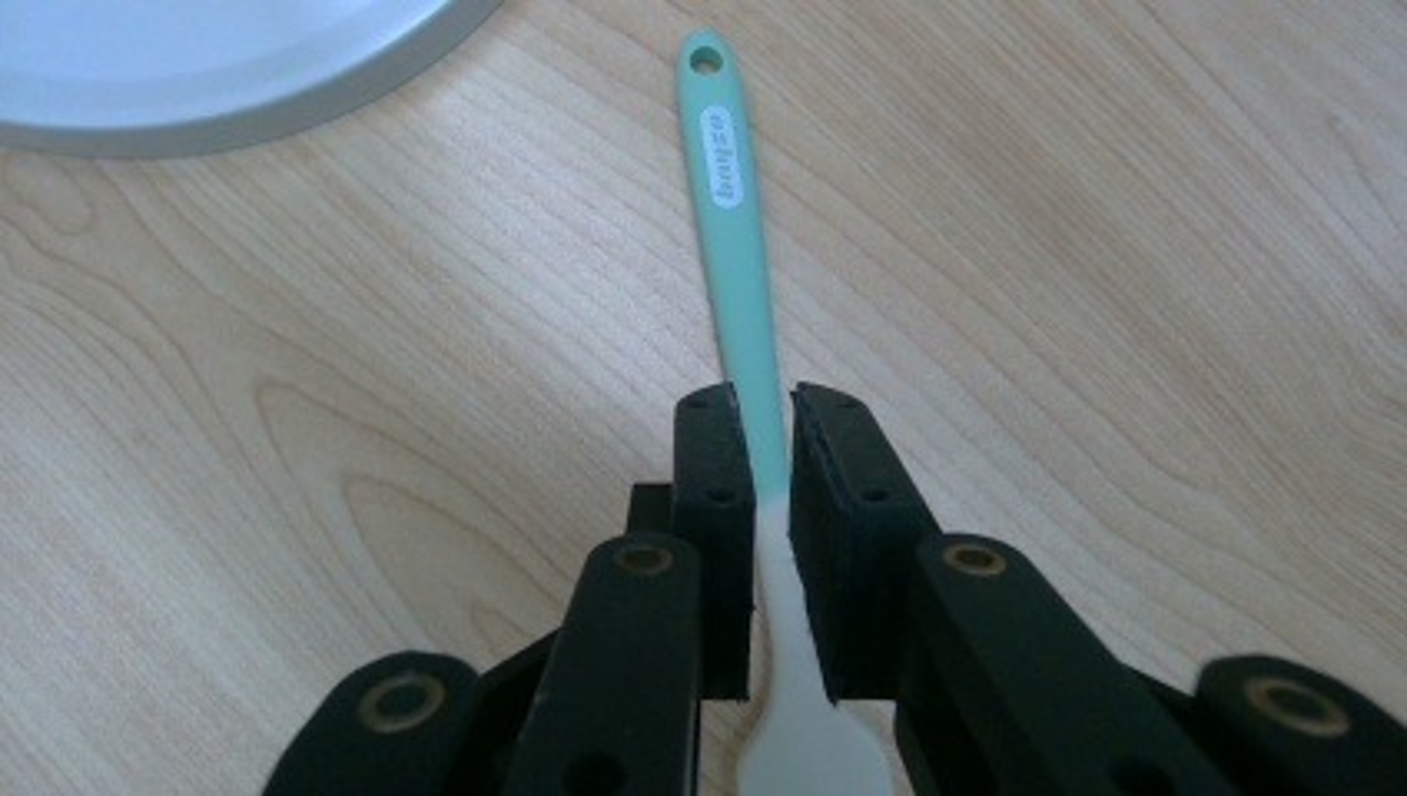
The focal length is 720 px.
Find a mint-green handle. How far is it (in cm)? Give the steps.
Position in the image: (715, 127)
Edge pixels: (705, 267), (764, 258)
Size in the image = sqrt((764 - 705)^2 + (267 - 258)^2) = 60 px
Physical size: about 1.3 cm
Depth = focal length * physical size / size in the image = 720 * 1.3 / 60 = 15.6 cm
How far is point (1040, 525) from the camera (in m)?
0.161
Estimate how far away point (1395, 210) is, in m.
0.176
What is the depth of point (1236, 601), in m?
0.160
